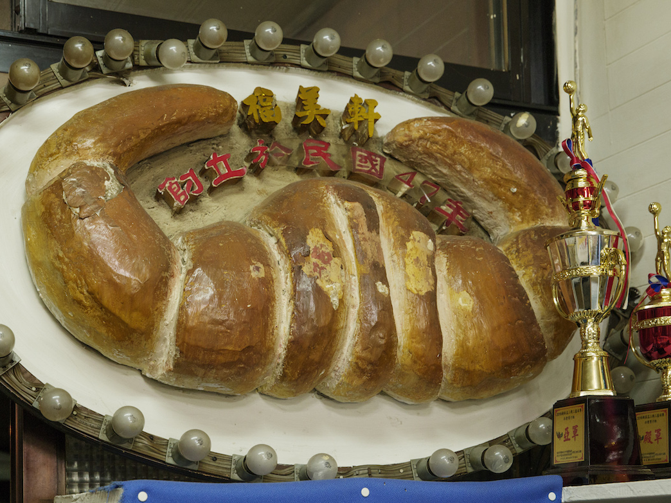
(1) How big is the braided bread model along its longest side?
a: 118 centimeters
b: 67 centimeters
Solution: b: 67 centimeters
(2) Quick question, how long is the trophy @ column 586, row 306?
a: 73 centimeters
b: 51 centimeters
Solution: b: 51 centimeters
(3) How much distance separates the camera from the braided bread model?
a: 146 centimeters
b: 300 centimeters
c: 71 centimeters
d: 620 centimeters
Solution: a: 146 centimeters
(4) how long is the thing, the ribbon on trophy @ column 608, row 203
a: 12 centimeters
b: 47 centimeters
c: 6 centimeters
d: 24 centimeters
Solution: d: 24 centimeters
